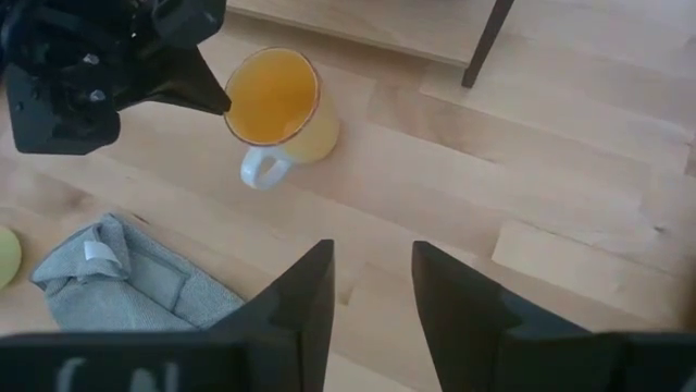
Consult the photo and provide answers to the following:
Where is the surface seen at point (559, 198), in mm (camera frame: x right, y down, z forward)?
(209, 2, 342)

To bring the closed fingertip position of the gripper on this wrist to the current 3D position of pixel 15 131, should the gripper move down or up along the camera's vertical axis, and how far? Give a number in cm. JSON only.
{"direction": "up", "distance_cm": 5.2}

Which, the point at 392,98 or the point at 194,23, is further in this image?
the point at 392,98

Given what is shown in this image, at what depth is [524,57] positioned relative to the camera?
14.45 inches

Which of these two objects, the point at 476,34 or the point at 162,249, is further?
the point at 162,249

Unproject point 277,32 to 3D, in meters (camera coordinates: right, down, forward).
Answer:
(-0.080, -0.194, 0.412)

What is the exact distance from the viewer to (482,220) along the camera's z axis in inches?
13.73

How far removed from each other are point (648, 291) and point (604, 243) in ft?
0.18

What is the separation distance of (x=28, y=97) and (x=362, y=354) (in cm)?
32.0

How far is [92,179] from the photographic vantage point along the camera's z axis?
1.373 ft

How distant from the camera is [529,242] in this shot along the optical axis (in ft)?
1.11

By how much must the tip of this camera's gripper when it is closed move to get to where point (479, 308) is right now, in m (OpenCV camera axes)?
(0.014, 0.002, -0.045)

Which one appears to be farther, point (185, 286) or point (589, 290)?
point (185, 286)

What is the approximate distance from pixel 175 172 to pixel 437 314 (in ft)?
1.29

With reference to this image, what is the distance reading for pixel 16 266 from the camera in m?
0.41

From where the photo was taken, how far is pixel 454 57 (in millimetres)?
332

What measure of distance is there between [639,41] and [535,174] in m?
0.17

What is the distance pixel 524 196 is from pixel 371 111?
18.0 centimetres

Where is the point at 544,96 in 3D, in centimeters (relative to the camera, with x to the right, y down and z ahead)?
(20.4, -10.3, 35.8)

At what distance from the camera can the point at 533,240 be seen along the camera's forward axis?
1.114 ft

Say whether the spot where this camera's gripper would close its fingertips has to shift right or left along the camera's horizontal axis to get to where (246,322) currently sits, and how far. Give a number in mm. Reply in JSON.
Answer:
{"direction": "left", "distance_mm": 27}

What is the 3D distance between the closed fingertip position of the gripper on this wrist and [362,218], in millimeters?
257

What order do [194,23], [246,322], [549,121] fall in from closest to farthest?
[246,322], [194,23], [549,121]

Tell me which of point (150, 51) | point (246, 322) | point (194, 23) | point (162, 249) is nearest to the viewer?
point (246, 322)

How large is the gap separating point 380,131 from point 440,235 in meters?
0.13

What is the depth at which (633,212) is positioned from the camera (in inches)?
13.00

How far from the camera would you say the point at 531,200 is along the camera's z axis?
0.34 meters
